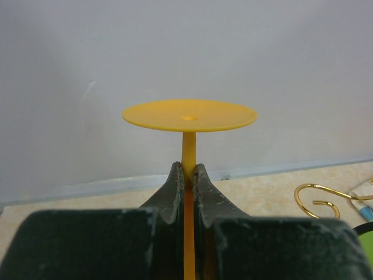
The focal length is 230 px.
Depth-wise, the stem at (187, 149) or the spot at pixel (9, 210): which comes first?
The stem at (187, 149).
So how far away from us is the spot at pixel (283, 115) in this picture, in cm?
53.5 cm.
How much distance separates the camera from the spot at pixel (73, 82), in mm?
375 mm or so.
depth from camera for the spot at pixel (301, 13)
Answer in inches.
Approximately 15.2 in.
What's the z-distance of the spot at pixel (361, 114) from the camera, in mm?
595 mm or so.
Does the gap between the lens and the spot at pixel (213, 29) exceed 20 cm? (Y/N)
Y.
